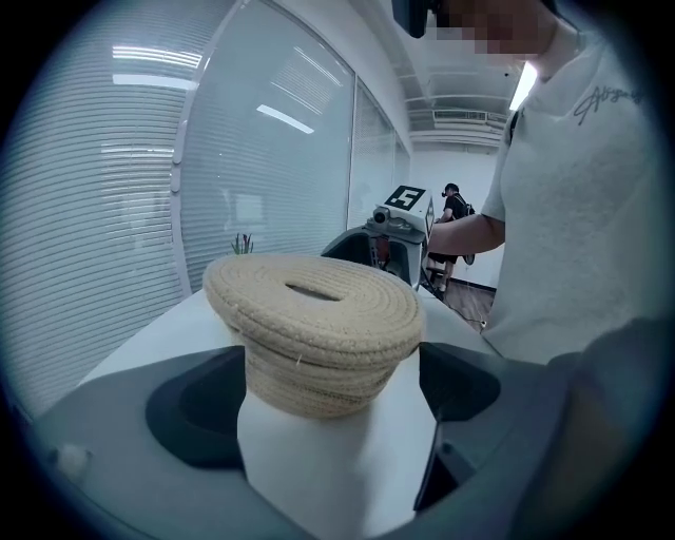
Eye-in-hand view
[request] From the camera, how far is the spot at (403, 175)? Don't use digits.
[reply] two hundred thirty-four centimetres
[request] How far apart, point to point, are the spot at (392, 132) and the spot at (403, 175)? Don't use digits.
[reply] eighty centimetres
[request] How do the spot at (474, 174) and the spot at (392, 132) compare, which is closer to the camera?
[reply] the spot at (392, 132)
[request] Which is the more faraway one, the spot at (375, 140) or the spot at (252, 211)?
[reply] the spot at (375, 140)
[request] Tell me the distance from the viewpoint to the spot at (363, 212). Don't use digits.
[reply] one hundred forty-four centimetres
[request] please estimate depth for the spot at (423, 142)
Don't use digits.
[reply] two hundred fifty-two centimetres
